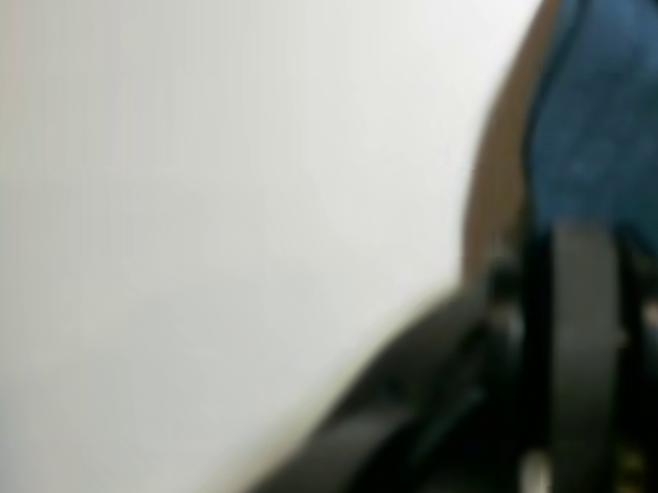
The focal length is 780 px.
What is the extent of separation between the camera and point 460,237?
0.13 meters

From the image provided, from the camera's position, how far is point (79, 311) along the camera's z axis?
13.5cm

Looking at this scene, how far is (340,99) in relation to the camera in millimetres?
132

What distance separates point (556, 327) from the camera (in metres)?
0.09

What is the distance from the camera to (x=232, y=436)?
0.13 m

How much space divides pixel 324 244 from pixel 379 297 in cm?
1.2

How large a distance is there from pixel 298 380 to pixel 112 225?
0.04 m

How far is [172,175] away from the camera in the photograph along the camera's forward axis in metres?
0.13

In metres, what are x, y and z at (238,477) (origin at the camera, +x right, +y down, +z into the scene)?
(-0.014, 0.037, 0.131)

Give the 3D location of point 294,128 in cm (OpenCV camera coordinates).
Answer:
(-0.4, -1.8, 13.2)

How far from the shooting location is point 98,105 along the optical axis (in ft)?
0.45

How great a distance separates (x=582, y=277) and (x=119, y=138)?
0.08 meters

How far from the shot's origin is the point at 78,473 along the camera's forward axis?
0.438 feet

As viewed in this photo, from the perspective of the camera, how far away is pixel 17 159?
13.7cm

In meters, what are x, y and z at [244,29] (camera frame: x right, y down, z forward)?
(-0.012, -0.033, 0.134)

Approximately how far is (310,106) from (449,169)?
0.02 meters

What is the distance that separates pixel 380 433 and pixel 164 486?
6.4cm

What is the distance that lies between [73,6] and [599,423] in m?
0.10
